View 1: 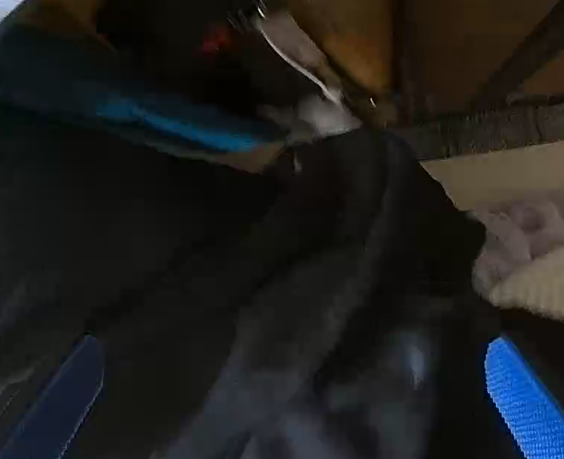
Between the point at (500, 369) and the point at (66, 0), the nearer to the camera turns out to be the point at (500, 369).
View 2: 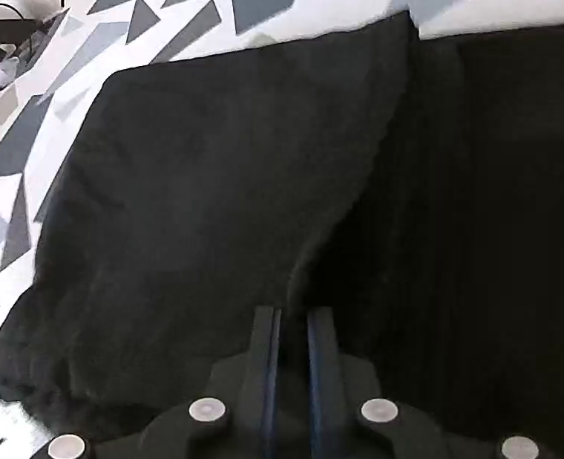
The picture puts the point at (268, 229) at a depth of 9.5 inches.
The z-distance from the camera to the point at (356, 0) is 13.9 inches.
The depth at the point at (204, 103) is 11.9 inches.
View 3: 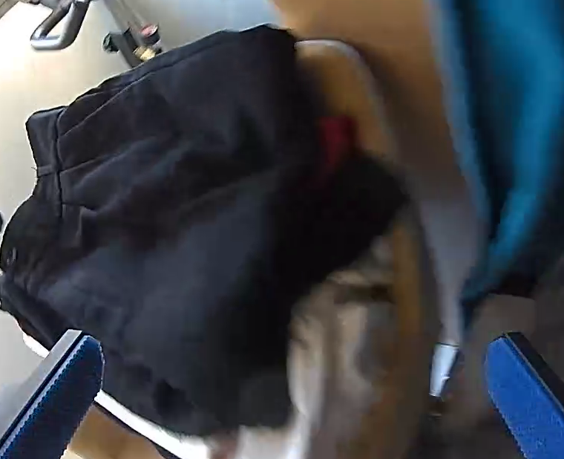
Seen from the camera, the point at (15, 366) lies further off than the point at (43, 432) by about 45.8 inches.
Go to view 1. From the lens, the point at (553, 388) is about 3.1 inches away.
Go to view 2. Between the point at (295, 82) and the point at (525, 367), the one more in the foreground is the point at (525, 367).
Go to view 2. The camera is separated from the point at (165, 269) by 10.2 inches.
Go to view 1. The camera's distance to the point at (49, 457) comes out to 3.1 inches.
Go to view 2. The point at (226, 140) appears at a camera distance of 10.9 inches.
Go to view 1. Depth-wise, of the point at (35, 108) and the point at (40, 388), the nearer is the point at (40, 388).
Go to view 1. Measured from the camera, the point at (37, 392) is 3.3 inches away.
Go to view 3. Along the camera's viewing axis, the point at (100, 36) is 51.2 inches out.
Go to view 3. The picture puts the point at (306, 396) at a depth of 9.2 inches.
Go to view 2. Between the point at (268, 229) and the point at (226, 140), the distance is 2.8 inches.
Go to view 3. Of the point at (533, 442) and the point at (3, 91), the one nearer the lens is the point at (533, 442).
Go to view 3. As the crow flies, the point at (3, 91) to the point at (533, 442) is 56.2 inches.
